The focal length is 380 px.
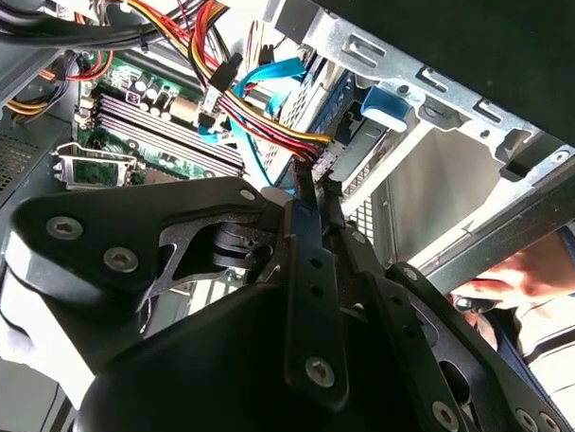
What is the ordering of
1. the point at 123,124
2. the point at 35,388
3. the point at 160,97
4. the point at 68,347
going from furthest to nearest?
the point at 35,388 > the point at 123,124 > the point at 160,97 > the point at 68,347

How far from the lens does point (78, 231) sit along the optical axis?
0.241ft

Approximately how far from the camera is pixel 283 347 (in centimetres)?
6.8

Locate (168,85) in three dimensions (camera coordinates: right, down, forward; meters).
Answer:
(-0.094, -0.103, 0.296)

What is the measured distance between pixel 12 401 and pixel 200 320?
1.503 m

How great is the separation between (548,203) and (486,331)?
0.496 metres

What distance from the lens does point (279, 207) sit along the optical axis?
0.126 m

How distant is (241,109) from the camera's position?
0.481 feet

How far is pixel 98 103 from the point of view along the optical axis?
0.304 metres

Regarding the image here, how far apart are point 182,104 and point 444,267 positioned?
0.230 metres

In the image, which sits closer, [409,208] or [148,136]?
[409,208]

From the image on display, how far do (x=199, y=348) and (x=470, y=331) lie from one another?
0.078 metres

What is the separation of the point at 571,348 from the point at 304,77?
56.8 centimetres

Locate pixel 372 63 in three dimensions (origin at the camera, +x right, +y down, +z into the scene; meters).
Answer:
(0.025, -0.046, 0.112)

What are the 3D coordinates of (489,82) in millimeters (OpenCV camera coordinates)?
(58, -38, 107)

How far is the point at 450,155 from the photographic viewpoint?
0.735ft

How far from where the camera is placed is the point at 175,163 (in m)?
0.356

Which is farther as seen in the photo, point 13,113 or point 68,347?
point 13,113

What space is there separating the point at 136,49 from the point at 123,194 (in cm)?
24.0

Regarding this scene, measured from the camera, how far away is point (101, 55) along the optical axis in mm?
270

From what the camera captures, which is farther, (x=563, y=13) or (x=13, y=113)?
(x=13, y=113)

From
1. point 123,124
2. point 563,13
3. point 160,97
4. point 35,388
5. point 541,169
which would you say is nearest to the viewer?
point 563,13

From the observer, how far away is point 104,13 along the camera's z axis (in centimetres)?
21.7
